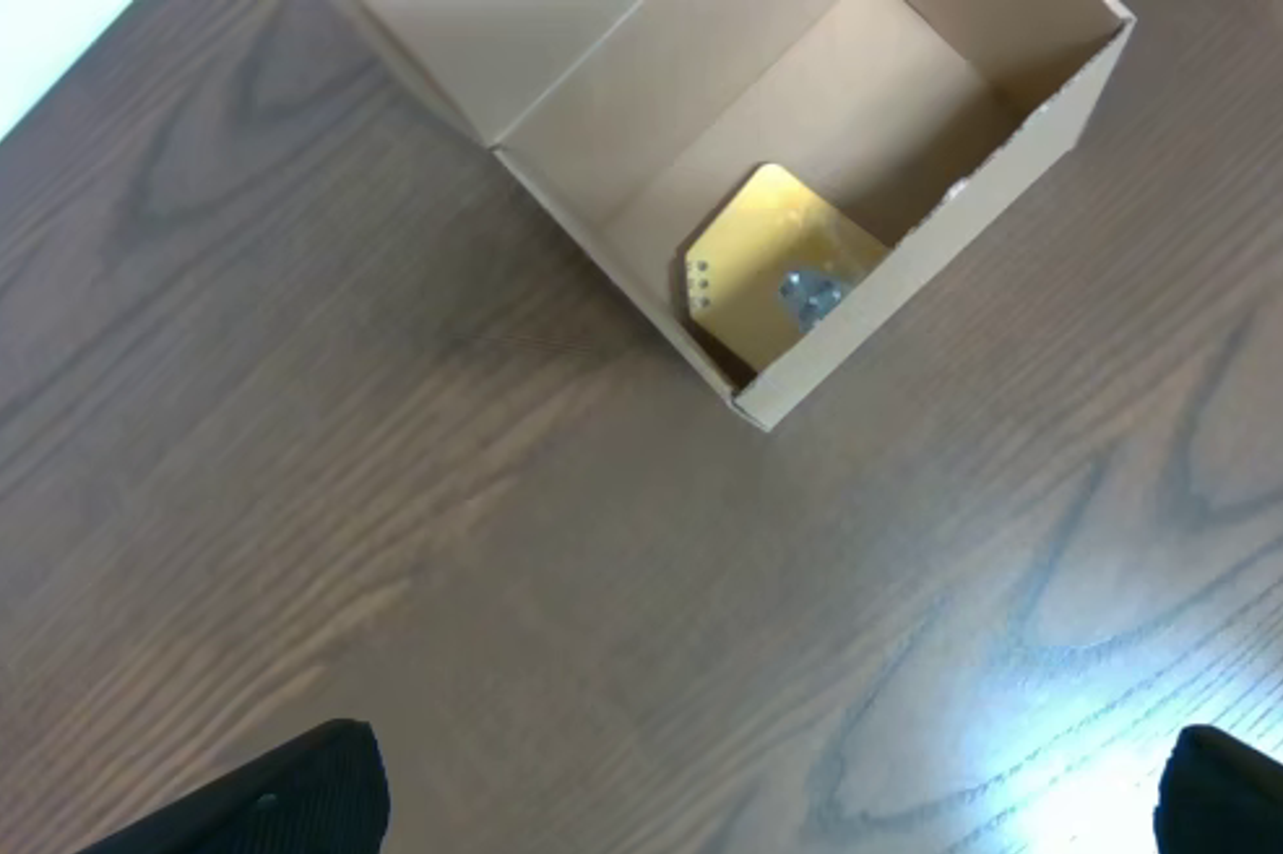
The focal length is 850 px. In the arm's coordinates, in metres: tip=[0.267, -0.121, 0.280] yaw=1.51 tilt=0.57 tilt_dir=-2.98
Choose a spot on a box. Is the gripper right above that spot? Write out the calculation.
Box: pixel (633, 100)
Spot straight below the gripper: (849, 608)
Gap right in the image ≈ -0.087 m
Gap up in the image ≈ 0.212 m
Image right, in the arm's axes = (cos(yaw), sin(yaw)) = (cos(1.51), sin(1.51)) = (0.061, 0.998)
Image up, in the arm's axes = (-sin(yaw), cos(yaw)) = (-0.998, 0.061)
Move = gap right * image right + gap up * image up = -0.087 * (0.061, 0.998) + 0.212 * (-0.998, 0.061) = (-0.217, -0.074) m
Target = tip + move = (0.267, -0.121) + (-0.217, -0.074) = (0.050, -0.195) m
Length of the move = sqrt((-0.217)^2 + (-0.074)^2) = 0.229 m
Lined up (within 0.02 m)? 0.229 >= 0.02, so no
